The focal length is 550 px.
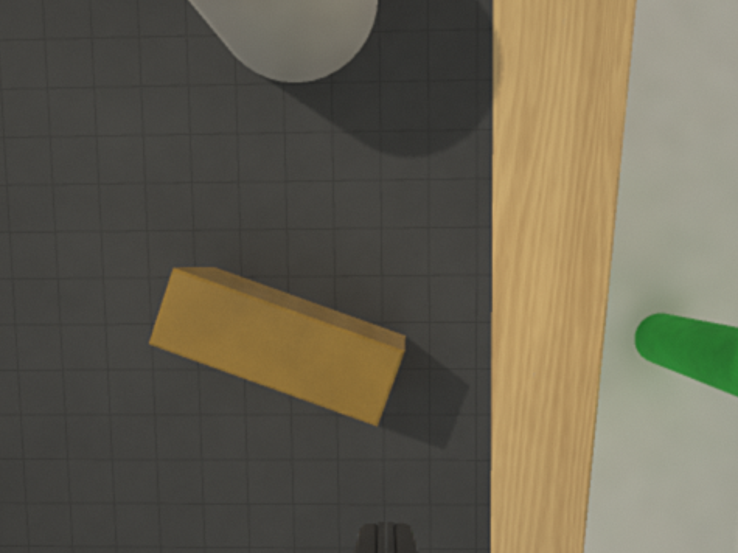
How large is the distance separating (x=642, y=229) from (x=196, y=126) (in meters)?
0.87

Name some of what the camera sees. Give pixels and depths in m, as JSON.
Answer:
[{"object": "block", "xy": [278, 340], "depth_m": 0.226}]

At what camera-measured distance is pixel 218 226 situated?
0.911 feet

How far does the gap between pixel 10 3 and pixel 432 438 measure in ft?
0.97

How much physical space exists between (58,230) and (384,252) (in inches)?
6.43

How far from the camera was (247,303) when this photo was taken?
0.23m

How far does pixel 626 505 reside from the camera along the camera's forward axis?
37.59 inches

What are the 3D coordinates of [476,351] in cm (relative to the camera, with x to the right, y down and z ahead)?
(5.3, 3.8, 27.0)

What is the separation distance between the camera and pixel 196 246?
279 millimetres

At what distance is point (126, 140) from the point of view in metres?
0.28

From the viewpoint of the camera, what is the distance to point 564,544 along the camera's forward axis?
26.9 centimetres

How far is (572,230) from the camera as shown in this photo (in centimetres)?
26.6

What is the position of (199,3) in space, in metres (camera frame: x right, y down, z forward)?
(-0.061, -0.098, 0.207)

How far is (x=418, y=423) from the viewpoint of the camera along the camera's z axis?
0.27 meters
